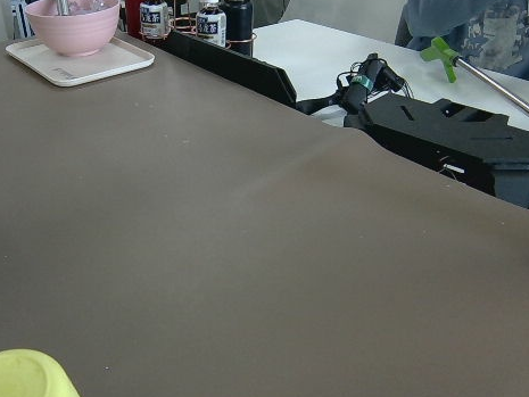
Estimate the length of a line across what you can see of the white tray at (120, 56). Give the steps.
Real size ≈ 26.5 cm
Edges: (23, 62), (153, 61)
Apparent size = sqrt((153 - 23)^2 + (62 - 61)^2) = 130 px
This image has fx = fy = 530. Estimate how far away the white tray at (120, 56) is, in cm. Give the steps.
Depth = focal length * real size / apparent size = 530 * 26.5 / 130 = 108.0 cm
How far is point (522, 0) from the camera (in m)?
1.308
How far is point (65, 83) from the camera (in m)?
0.968
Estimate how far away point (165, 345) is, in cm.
44.4
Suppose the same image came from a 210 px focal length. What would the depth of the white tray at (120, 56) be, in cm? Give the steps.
Depth = focal length * real size / apparent size = 210 * 26.5 / 130 = 42.8 cm
